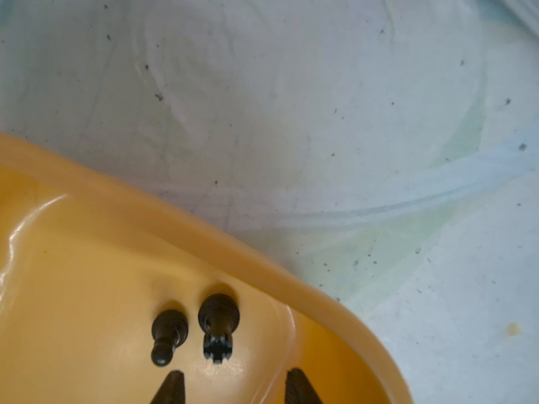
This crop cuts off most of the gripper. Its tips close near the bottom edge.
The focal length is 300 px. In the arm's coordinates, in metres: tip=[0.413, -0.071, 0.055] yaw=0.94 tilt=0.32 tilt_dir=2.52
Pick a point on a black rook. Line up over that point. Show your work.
Black rook: at (217, 327)
Spot straight below the gripper: (234, 333)
Offset right in the picture ~ -0.007 m
Offset up in the picture ~ 0.011 m
Picture right, in the arm's axes = (cos(yaw), sin(yaw)) = (cos(0.94), sin(0.94)) = (0.590, 0.808)
Picture up, in the arm's axes = (-sin(yaw), cos(yaw)) = (-0.808, 0.590)
Move = offset right * picture right + offset up * picture up = -0.007 * (0.590, 0.808) + 0.011 * (-0.808, 0.590) = (-0.013, 0.001) m
Target = tip + move = (0.413, -0.071) + (-0.013, 0.001) = (0.400, -0.070) m
Distance to move = sqrt((-0.013)**2 + 0.001**2) = 0.013 m
Already lined up (within 0.02 m)? 0.013 < 0.02, so yes
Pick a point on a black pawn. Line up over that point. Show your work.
Black pawn: at (166, 335)
Spot straight below the gripper: (234, 333)
Offset right in the picture ~ -0.028 m
Offset up in the picture ~ 0.002 m
Picture right, in the arm's axes = (cos(yaw), sin(yaw)) = (cos(0.94), sin(0.94)) = (0.590, 0.808)
Picture up, in the arm's axes = (-sin(yaw), cos(yaw)) = (-0.808, 0.590)
Move = offset right * picture right + offset up * picture up = -0.028 * (0.590, 0.808) + 0.002 * (-0.808, 0.590) = (-0.018, -0.021) m
Target = tip + move = (0.413, -0.071) + (-0.018, -0.021) = (0.395, -0.092) m
Distance to move = sqrt((-0.018)**2 + (-0.021)**2) = 0.028 m
Already lined up (within 0.02 m)? 0.028 >= 0.02, so no
